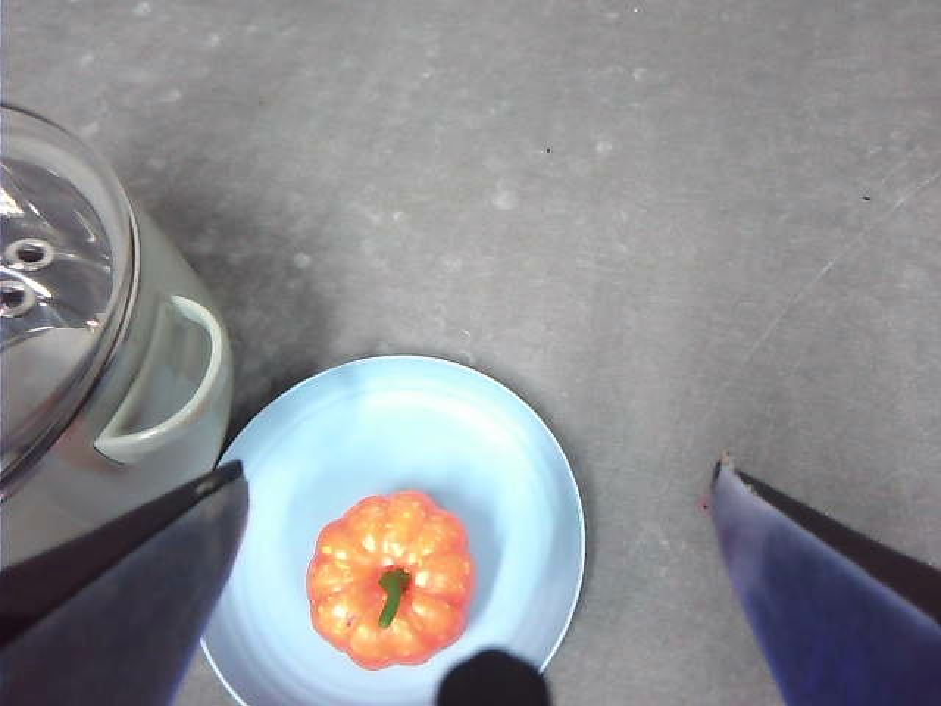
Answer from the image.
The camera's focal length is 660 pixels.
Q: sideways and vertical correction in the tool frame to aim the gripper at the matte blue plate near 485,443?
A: 0.3 cm right, 11.5 cm down
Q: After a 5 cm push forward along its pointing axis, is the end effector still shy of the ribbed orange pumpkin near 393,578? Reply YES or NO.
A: YES
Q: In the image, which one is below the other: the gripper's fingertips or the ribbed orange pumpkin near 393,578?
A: the ribbed orange pumpkin near 393,578
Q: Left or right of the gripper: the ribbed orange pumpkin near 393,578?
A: left
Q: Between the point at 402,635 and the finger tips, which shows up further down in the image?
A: the point at 402,635
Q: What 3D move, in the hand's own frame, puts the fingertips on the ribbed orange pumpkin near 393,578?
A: 3.9 cm left, 12.9 cm down, 12.3 cm forward
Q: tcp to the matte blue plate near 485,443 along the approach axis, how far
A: 22.0 cm
